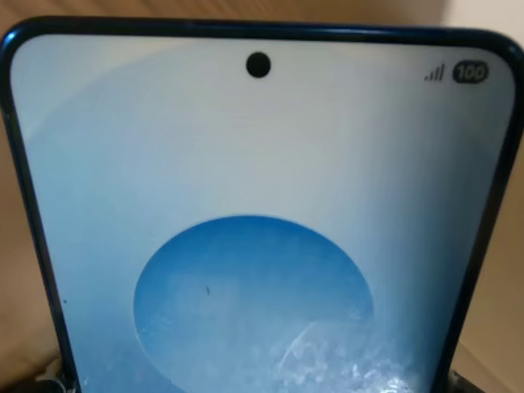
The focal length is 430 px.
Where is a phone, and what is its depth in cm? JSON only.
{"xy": [265, 162], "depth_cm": 6.5}
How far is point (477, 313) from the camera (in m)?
0.847
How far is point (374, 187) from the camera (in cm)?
6.7
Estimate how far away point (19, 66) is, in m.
0.061
